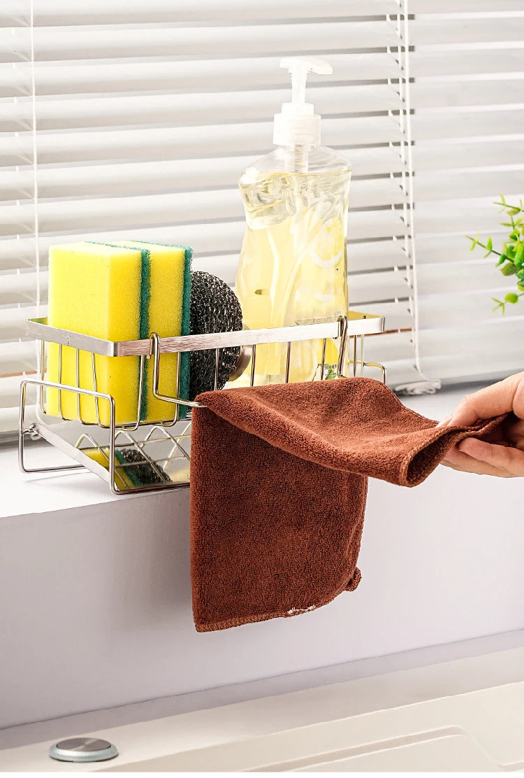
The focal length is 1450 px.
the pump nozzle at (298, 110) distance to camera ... 90.9 cm
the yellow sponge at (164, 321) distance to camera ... 87.3 cm
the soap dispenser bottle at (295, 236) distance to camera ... 92.7 cm
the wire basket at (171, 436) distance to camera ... 95.9 cm
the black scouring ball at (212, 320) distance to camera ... 89.2 cm
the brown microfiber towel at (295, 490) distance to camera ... 88.4 cm
